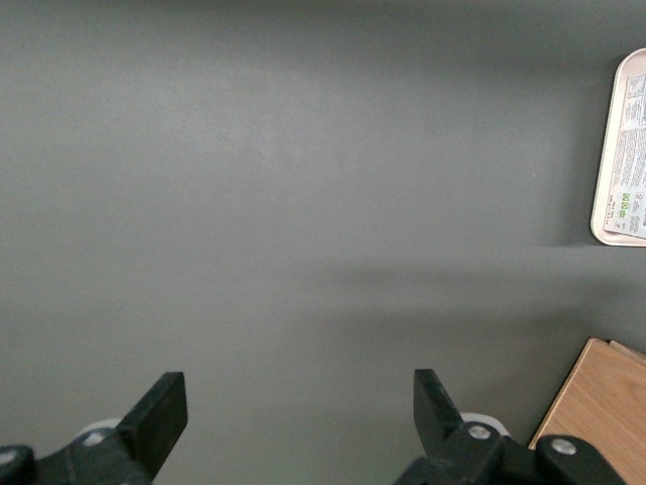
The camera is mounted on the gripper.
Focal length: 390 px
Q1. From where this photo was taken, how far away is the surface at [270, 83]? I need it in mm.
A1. ~523 mm

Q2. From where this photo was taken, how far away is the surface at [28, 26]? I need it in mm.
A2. ~504 mm

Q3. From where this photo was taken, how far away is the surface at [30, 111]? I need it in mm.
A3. ~525 mm

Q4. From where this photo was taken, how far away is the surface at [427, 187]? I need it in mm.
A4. ~550 mm

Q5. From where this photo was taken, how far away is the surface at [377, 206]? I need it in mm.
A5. ~554 mm

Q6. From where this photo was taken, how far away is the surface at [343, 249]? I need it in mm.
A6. ~567 mm

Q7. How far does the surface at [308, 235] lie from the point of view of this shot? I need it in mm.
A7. ~563 mm

